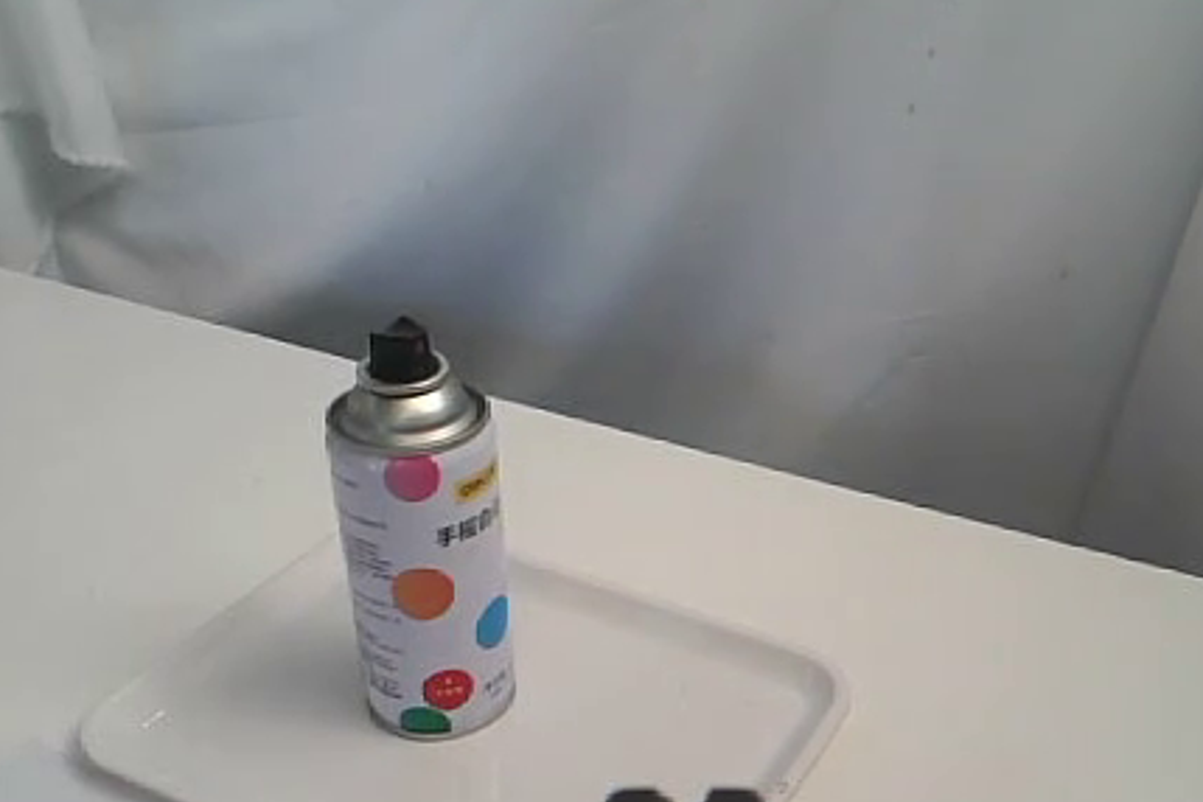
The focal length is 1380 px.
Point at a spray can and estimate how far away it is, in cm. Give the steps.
Pixel: (408, 438)
Edges: (344, 540), (500, 516)
Span in pixels = √((500 - 344)² + (540 - 516)²) = 158 px
Physical span ≈ 5.5 cm
Distance from the camera = focal length × physical span / span in pixels = 1380 × 5.5 / 158 = 48.0 cm
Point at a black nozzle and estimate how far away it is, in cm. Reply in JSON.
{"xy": [402, 360], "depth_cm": 46.5}
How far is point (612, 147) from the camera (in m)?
0.87
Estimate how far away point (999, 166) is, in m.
0.79
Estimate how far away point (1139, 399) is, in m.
0.82
